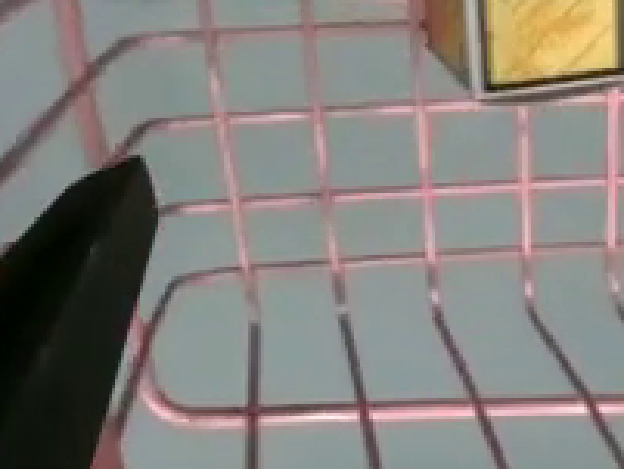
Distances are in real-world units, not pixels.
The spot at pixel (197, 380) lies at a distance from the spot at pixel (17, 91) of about 28.8 centimeters.
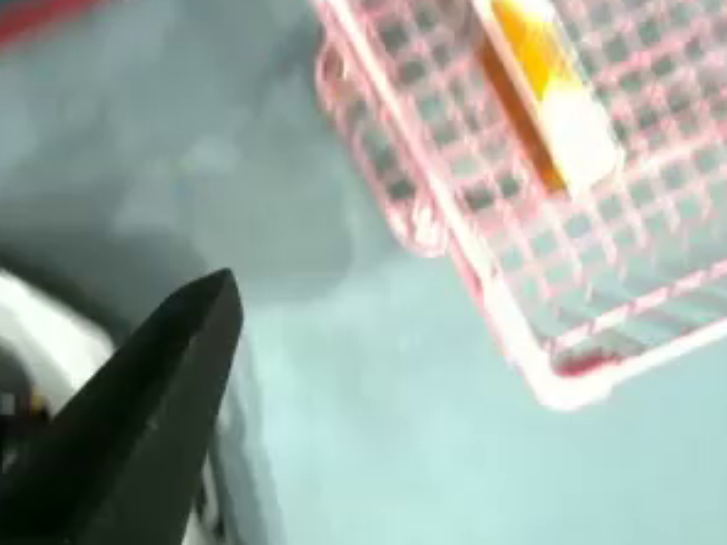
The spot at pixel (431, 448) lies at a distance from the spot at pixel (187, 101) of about 55.3 centimeters.
